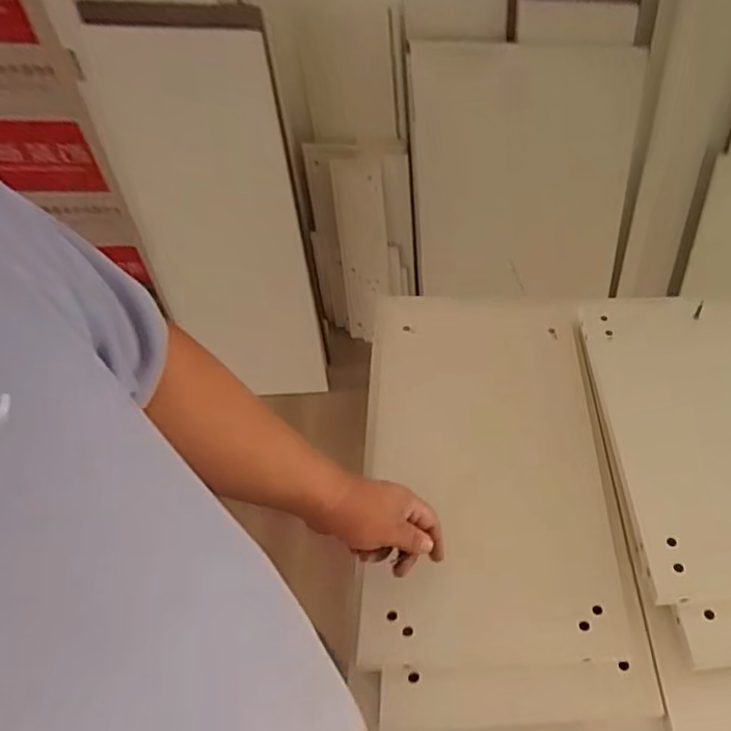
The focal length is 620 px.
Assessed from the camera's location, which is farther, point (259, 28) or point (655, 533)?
point (259, 28)

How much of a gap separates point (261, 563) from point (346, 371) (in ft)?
5.227

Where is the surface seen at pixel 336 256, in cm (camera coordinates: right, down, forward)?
(-5.7, -30.9, 194.5)

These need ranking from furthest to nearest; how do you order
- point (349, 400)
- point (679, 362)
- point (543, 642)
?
point (349, 400) → point (679, 362) → point (543, 642)

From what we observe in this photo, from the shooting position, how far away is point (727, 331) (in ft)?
2.714

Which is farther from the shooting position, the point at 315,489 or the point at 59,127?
the point at 59,127

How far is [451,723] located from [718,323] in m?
0.666

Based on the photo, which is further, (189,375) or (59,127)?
(59,127)

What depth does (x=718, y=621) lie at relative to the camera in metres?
0.570

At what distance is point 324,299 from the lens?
1.960 meters

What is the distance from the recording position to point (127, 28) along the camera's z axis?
144.7 centimetres

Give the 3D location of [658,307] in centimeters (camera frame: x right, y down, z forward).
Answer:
(44.8, -8.7, 88.0)

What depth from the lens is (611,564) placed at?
62.8cm

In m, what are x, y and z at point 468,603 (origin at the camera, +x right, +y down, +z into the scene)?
(0.113, 0.257, 0.636)

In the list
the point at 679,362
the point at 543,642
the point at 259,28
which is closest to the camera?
the point at 543,642

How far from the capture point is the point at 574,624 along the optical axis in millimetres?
605

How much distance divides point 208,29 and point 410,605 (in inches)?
47.90

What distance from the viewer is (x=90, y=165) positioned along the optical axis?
2008mm

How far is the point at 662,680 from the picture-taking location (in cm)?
56.0

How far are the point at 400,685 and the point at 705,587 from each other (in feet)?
1.107

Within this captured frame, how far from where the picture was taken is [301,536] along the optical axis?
646 millimetres

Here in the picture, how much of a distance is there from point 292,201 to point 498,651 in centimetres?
138.8

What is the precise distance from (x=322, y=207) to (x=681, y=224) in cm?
119.3
